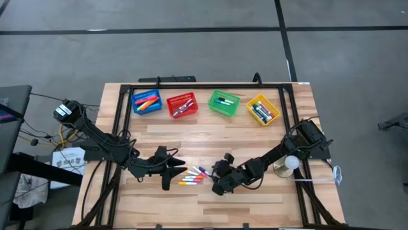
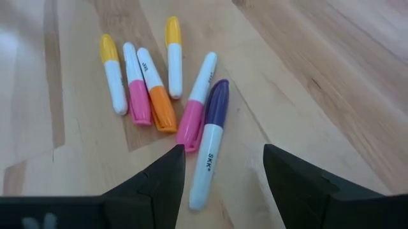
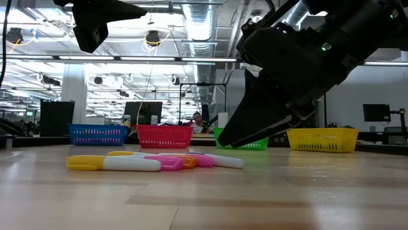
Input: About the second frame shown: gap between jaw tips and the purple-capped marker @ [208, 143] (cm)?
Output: 2.0 centimeters
